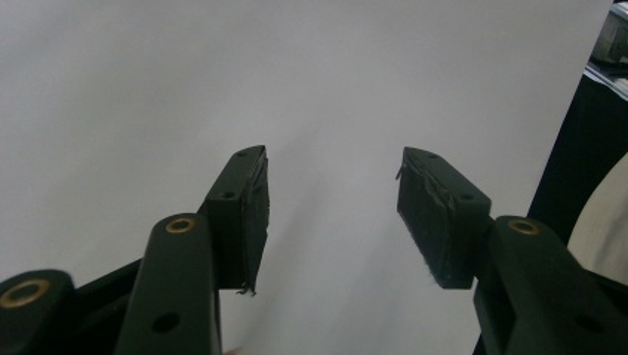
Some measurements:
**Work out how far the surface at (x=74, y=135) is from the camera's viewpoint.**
15.6 cm.

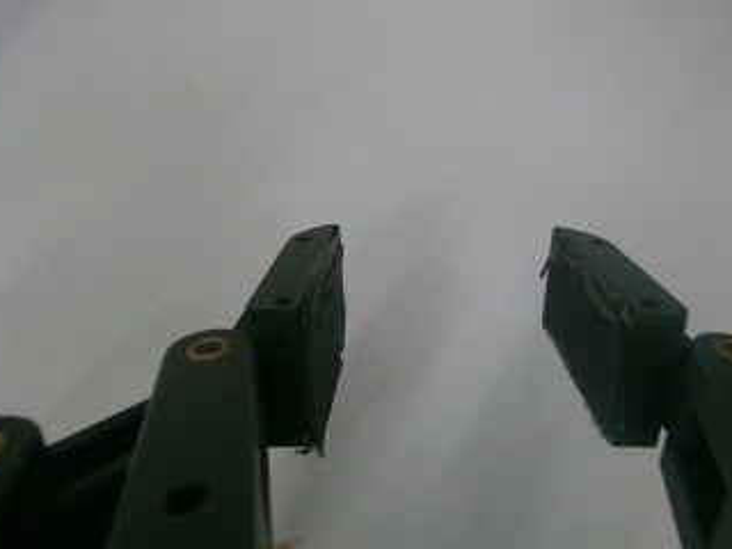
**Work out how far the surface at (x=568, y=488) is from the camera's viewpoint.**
14.1 cm.

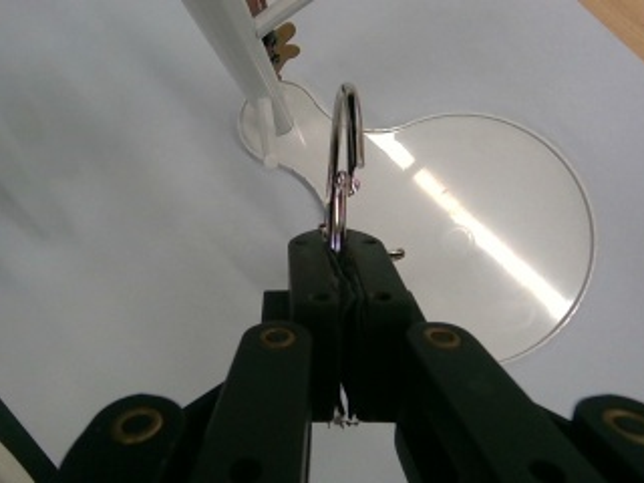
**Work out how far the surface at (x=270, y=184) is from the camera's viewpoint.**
31.3 cm.

